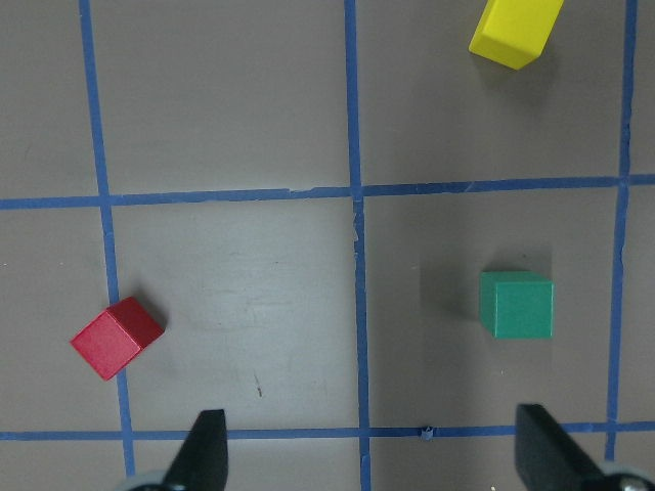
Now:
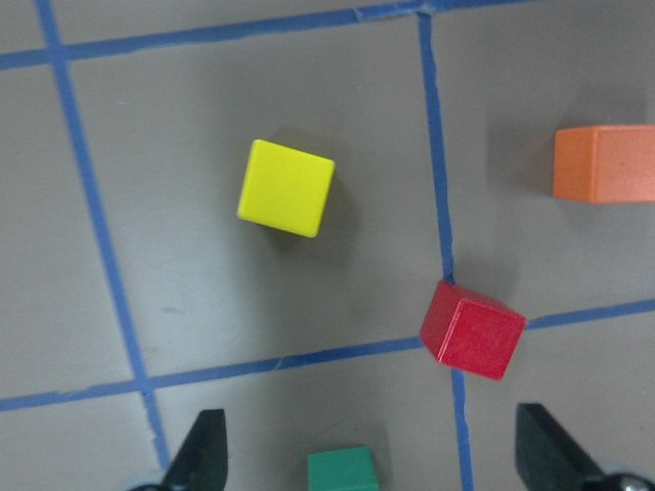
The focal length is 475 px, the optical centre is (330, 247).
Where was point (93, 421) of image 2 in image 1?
[311, 219]
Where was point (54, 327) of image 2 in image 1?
[296, 133]
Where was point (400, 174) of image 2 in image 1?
[597, 32]
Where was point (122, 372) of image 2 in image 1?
[341, 178]
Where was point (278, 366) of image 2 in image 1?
[468, 189]
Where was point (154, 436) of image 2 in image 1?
[356, 238]
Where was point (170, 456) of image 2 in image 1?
[367, 258]
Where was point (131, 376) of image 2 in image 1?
[348, 183]
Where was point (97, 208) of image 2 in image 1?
[348, 36]
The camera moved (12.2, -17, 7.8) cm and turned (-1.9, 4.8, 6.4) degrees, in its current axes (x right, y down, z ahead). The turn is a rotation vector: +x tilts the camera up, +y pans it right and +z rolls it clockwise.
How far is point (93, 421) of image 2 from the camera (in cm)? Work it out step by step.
Same point in image 1: (311, 219)
Lens distortion: small
With the camera's turn undone = (311, 219) rotated by (1.9, -4.8, -6.4) degrees = (267, 207)
Parallax in y = 207 - 421 = -214 px
Pixels from centre = 207 - 247 = -40 px
Depth = (focal length * move down - pixels from centre * move ahead) / parallax = (475 * (-17) - (-40) * 7.8) / (-214) = (-8075 - (-312)) / (-214) = -7763 / (-214) = 36.3 cm
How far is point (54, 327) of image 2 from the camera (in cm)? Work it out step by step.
Same point in image 1: (296, 133)
Lens distortion: small
With the camera's turn undone = (296, 133) rotated by (1.9, -4.8, -6.4) degrees = (242, 122)
Parallax in y = 122 - 327 = -205 px
Pixels from centre = 122 - 247 = -125 px
Depth = (focal length * move down - pixels from centre * move ahead) / parallax = (475 * (-17) - (-125) * 7.8) / (-205) = (-8075 - (-975)) / (-205) = -7100 / (-205) = 34.6 cm
